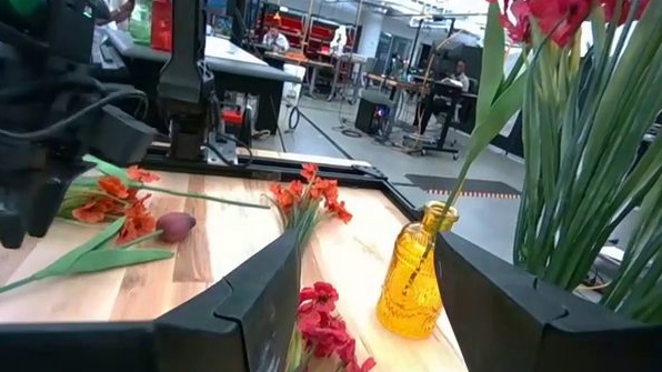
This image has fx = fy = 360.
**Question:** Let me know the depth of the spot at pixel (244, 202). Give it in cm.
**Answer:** Estimated at 54.8 cm.

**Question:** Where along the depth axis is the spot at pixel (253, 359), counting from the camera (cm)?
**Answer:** About 6.7 cm.

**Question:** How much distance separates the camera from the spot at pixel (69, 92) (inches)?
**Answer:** About 11.1 in.

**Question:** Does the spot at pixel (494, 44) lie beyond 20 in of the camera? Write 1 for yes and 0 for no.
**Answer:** 0

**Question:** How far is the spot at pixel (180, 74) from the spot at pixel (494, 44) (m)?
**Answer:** It's about 0.451 m.

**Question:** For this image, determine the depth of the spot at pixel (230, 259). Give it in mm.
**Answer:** Estimated at 412 mm.

